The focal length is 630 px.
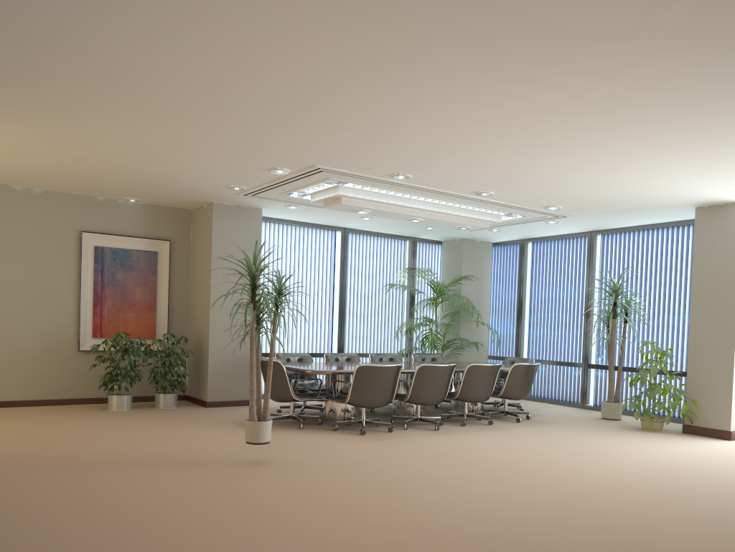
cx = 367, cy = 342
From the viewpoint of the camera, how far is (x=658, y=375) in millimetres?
9898

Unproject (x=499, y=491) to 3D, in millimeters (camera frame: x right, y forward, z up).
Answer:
(1073, 5156, -1203)

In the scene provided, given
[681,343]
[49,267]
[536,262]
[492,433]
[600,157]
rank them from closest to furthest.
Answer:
1. [600,157]
2. [492,433]
3. [49,267]
4. [681,343]
5. [536,262]

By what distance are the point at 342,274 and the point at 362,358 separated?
5.41 ft

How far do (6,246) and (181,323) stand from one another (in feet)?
8.65

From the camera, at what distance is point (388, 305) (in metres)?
12.2

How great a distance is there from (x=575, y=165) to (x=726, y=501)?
11.6 feet

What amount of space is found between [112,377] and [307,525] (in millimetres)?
5610

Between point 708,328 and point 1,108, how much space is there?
8361mm

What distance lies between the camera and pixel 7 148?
22.0ft

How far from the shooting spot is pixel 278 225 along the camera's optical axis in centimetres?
1083

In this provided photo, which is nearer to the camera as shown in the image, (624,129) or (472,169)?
(624,129)

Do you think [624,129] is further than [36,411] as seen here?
No

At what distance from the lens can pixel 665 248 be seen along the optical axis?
9837mm

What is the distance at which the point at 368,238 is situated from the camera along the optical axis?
466 inches

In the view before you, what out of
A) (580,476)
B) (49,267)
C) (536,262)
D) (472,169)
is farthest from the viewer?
(536,262)

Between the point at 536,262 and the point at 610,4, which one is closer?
the point at 610,4

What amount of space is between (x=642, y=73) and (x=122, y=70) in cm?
356

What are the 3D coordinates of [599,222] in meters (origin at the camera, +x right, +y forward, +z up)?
(3.64, 9.91, 1.89)

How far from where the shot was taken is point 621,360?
31.8ft

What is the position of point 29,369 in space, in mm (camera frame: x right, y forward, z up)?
(-4737, 8879, -369)

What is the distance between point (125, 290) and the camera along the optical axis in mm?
9523

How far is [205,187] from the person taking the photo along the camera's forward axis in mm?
8311
